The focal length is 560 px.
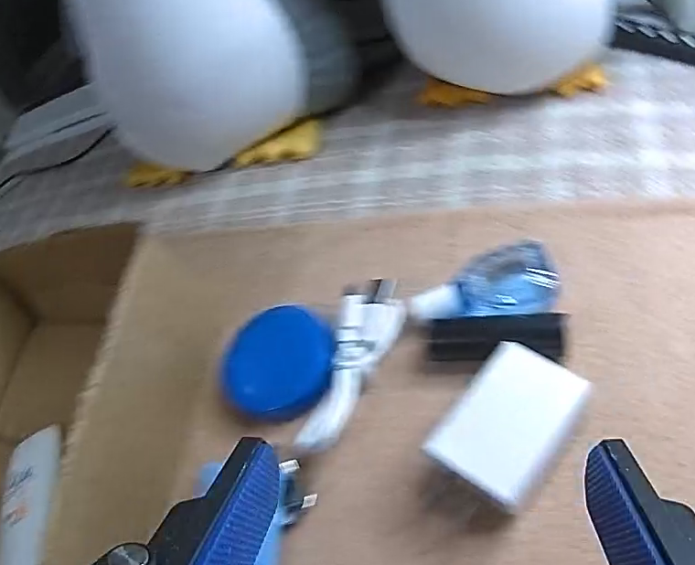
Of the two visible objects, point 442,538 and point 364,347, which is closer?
point 442,538

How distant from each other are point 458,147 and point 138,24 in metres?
0.19

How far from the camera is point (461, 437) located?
6.67 inches

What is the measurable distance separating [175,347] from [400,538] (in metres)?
0.12

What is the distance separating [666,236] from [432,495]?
0.463 feet

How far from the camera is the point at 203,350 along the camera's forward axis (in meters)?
0.25

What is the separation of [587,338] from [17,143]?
62.4 centimetres

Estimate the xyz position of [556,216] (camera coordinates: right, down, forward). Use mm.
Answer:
(91, -30, 234)

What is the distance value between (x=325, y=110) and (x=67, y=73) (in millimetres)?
356

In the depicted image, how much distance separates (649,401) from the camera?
172 millimetres

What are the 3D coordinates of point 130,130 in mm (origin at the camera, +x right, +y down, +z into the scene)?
(-142, -97, 337)

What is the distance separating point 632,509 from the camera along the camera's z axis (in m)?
0.08

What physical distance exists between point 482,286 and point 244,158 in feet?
0.62

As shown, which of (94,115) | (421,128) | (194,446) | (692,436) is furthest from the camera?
(94,115)

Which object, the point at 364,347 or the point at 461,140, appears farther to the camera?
the point at 461,140

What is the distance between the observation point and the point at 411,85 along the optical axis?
1.105 feet

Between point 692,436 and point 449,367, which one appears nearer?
point 692,436

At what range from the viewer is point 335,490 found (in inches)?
7.82

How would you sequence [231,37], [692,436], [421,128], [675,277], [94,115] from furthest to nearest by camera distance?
[94,115] > [421,128] > [231,37] > [675,277] > [692,436]

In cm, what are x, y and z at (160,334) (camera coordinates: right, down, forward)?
(-7.7, 2.0, 22.3)

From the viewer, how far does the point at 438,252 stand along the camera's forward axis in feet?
0.81

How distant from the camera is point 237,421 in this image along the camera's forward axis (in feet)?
0.76

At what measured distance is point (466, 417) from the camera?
0.17 meters
